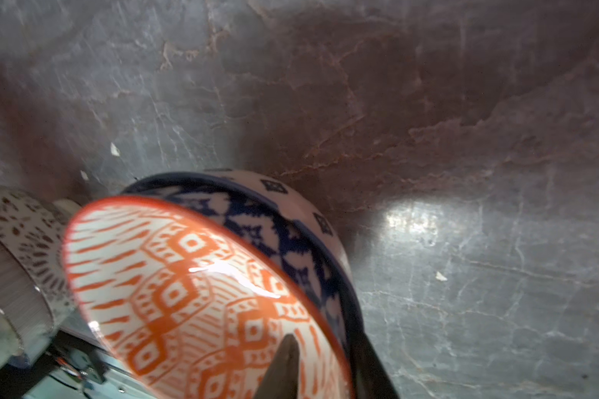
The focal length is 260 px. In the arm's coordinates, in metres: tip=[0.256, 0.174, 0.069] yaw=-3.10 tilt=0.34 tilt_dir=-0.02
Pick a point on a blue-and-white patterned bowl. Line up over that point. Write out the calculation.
Blue-and-white patterned bowl: at (262, 235)
Going straight down, the gripper lands at: (358, 252)
Offset right in the picture ≈ -0.014 m
Offset up in the picture ≈ 0.049 m
Picture right, in the arm's axes = (cos(yaw), sin(yaw)) = (cos(-3.10), sin(-3.10)) = (-0.999, -0.042)
Picture up, in the arm's axes = (-sin(yaw), cos(yaw)) = (0.042, -0.999)
Move = offset right × picture right + offset up × picture up = -0.014 × (-0.999, -0.042) + 0.049 × (0.042, -0.999) = (0.016, -0.048) m
Goal = tip + move = (0.256, 0.174) + (0.016, -0.048) = (0.272, 0.126) m
Distance to move = √(0.016² + (-0.048)²) = 0.051 m
Lined up before the move (within 0.02 m)? 0.051 ≥ 0.02, so no
